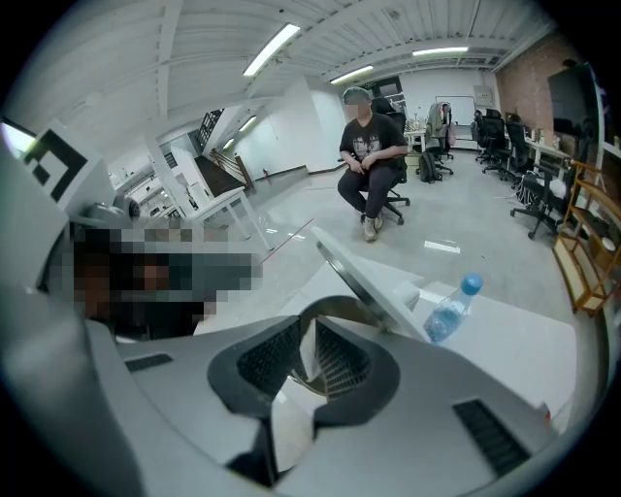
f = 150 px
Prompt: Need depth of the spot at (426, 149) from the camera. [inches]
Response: 65.2 inches

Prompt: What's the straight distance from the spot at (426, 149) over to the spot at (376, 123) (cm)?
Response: 161.8 centimetres

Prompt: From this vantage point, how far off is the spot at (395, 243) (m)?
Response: 1.105 metres

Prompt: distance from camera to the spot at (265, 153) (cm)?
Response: 485.2 centimetres

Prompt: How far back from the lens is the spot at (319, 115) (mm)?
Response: 3036 millimetres

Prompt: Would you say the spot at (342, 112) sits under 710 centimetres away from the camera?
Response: yes

